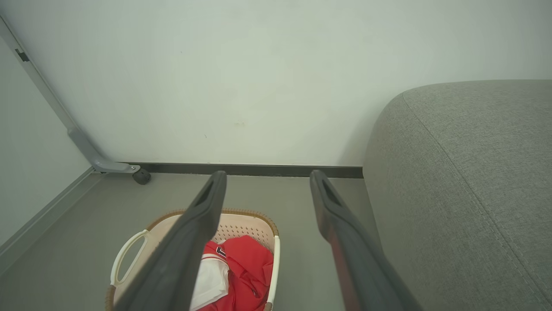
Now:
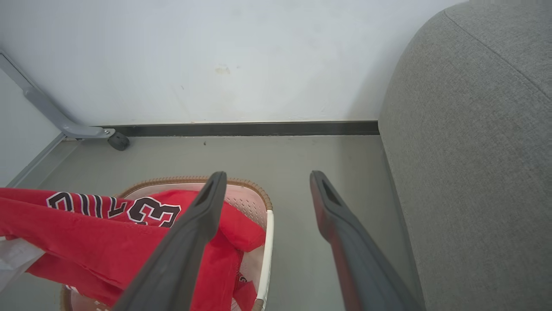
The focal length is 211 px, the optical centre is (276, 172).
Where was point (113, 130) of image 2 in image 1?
[138, 167]
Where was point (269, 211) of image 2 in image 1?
[276, 237]
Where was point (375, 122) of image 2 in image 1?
[360, 168]
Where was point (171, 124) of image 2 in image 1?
[190, 163]
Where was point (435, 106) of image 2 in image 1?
[395, 162]
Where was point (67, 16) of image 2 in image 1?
[119, 78]
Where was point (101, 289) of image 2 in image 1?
hidden
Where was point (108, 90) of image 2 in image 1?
[141, 134]
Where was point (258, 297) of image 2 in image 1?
[268, 301]
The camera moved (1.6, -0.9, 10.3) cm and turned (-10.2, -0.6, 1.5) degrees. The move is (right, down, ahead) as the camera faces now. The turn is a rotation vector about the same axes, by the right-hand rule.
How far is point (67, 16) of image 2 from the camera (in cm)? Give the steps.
In image 1: (119, 78)
Lens distortion: too large to triangulate
Depth by eye ≈ 44.1 cm
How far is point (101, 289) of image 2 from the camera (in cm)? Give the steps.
In image 1: hidden, so can't triangulate
Depth by eye ≈ 23.4 cm
